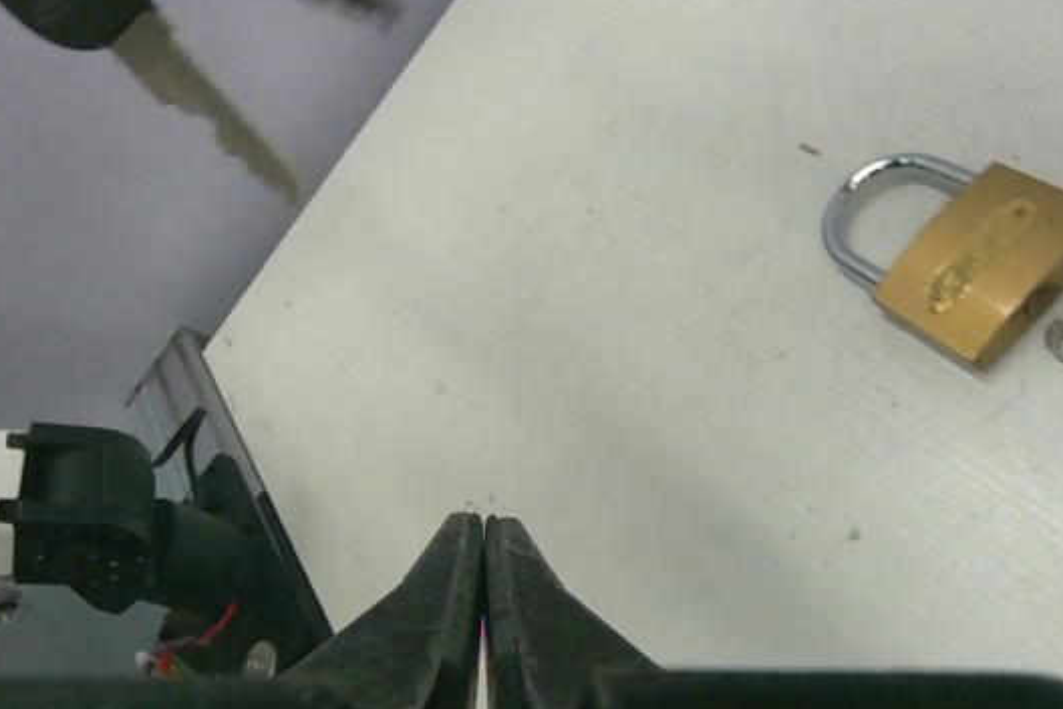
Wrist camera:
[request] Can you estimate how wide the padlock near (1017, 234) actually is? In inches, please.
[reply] 2.7 inches.
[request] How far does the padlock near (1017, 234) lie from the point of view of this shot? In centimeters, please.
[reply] 30.5 centimeters.
